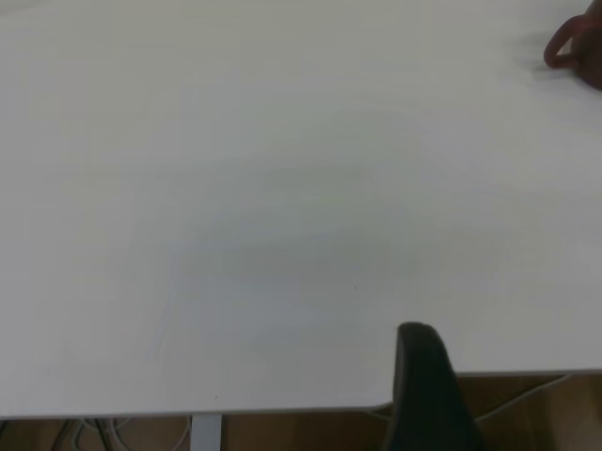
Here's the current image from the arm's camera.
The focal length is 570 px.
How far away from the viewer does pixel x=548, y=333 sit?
Approx. 48.0 cm.
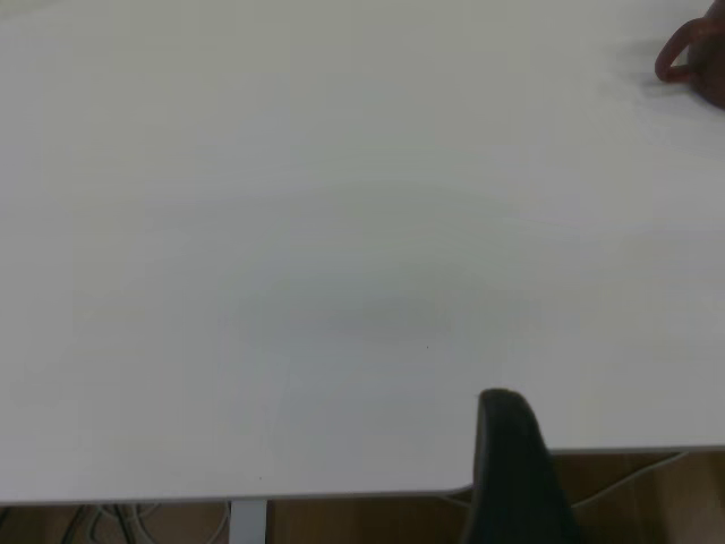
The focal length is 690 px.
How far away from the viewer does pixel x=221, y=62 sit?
Approx. 62.0 cm.
